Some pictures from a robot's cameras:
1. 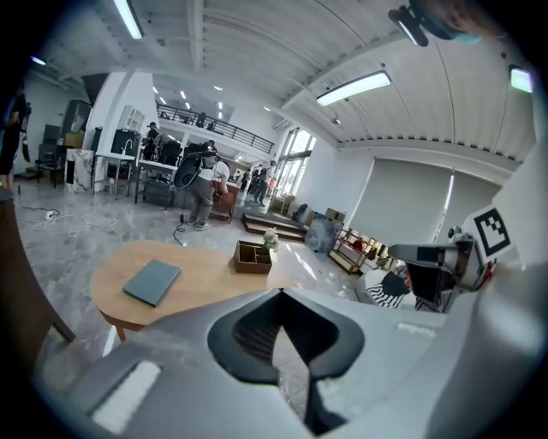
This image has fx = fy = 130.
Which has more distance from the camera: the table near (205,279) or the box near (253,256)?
I'd go with the box.
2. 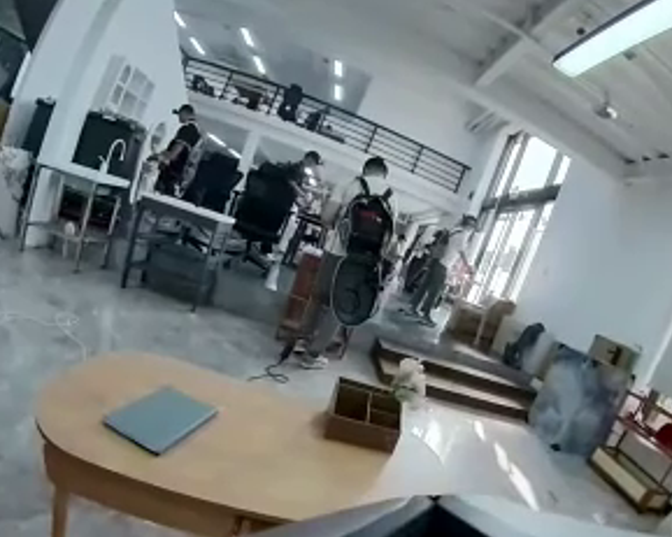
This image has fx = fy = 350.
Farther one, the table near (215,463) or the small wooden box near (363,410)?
The small wooden box, I'd say.
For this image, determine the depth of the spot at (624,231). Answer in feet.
8.8 ft.
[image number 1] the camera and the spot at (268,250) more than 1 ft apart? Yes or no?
Yes
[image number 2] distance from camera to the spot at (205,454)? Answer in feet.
2.1 ft or so.
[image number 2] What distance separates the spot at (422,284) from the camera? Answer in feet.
Maybe 14.3 ft.
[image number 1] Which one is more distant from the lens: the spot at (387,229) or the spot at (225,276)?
The spot at (387,229) sits farther back.
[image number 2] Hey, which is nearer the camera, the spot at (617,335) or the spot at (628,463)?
The spot at (628,463) is closer.
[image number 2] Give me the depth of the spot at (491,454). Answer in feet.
Somewhere near 5.9 ft.
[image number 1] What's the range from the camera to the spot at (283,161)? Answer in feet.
Roughly 16.5 ft from the viewpoint.
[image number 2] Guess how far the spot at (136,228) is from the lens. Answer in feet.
Its depth is about 9.1 ft.
